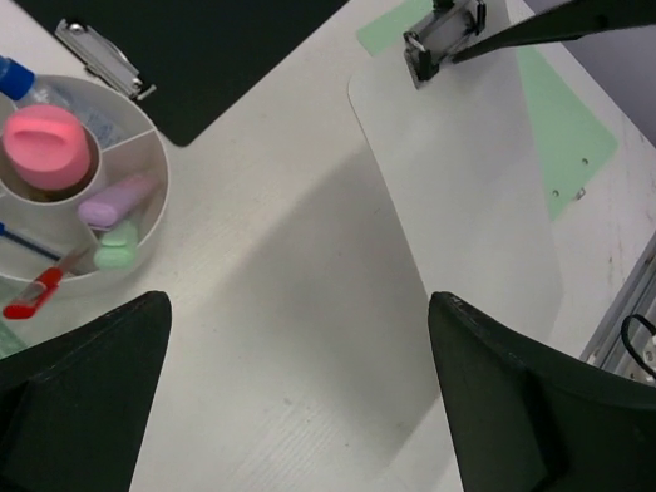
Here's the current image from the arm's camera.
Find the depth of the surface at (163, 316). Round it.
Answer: 14 centimeters
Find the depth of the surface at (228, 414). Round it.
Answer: 41 centimeters
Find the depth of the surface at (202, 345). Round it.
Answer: 41 centimeters
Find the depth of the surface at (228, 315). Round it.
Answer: 43 centimeters
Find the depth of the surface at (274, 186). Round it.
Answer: 47 centimeters
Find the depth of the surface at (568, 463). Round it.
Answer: 7 centimeters
